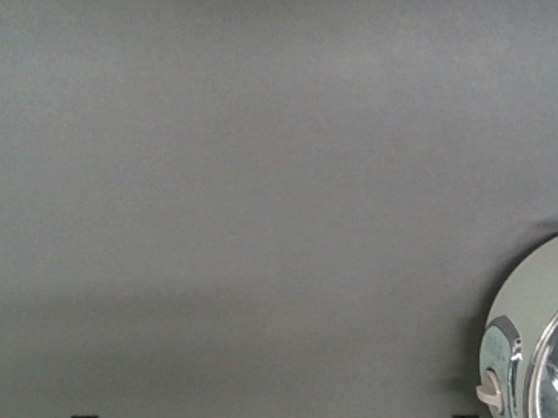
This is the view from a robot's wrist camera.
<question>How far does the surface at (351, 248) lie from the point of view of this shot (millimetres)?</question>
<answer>Maybe 584 mm.</answer>
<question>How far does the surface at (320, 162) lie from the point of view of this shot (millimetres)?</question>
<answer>Maybe 573 mm.</answer>
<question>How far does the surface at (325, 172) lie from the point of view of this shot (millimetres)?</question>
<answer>Maybe 575 mm.</answer>
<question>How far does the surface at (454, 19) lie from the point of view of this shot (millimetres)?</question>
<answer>Maybe 548 mm.</answer>
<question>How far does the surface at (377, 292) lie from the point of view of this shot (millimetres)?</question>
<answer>Maybe 588 mm.</answer>
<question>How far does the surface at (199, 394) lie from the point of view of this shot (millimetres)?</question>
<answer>Maybe 613 mm.</answer>
